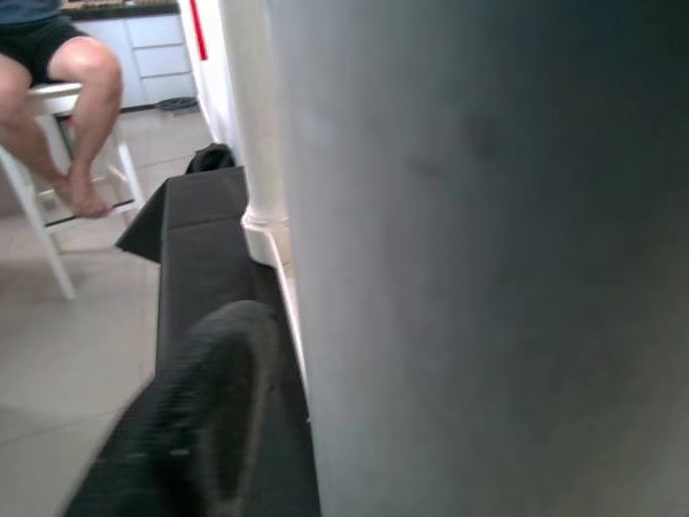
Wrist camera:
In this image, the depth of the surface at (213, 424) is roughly 6.4 cm.
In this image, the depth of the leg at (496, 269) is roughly 4.0 cm.
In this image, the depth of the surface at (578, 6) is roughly 3.1 cm.
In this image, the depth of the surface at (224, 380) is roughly 7.3 cm.
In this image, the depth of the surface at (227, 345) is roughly 8.0 cm.
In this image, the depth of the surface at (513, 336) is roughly 4.3 cm.
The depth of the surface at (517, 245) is 3.9 cm.
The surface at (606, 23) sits 3.1 cm from the camera.
